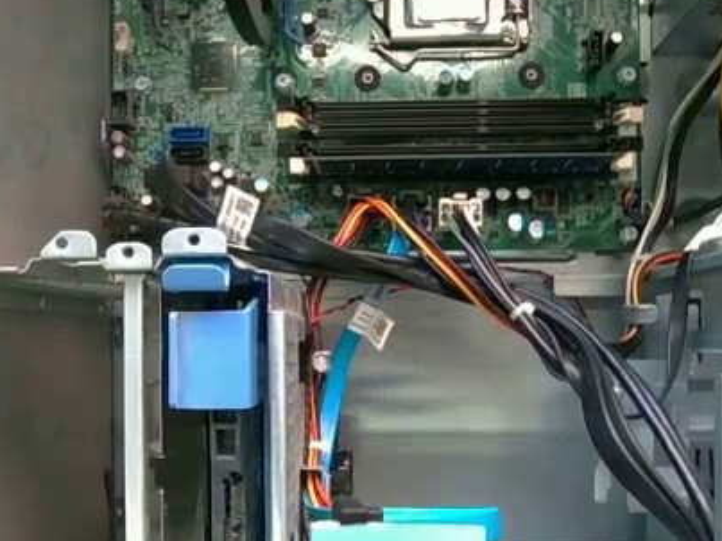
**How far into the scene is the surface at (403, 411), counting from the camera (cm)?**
33.8 cm

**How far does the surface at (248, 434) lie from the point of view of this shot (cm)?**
19.2 cm

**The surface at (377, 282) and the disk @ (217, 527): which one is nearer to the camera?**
the disk @ (217, 527)

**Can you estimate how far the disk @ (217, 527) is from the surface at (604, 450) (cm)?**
12.1 cm

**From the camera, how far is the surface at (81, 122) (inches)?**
12.0 in

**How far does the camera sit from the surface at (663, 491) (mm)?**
210 mm

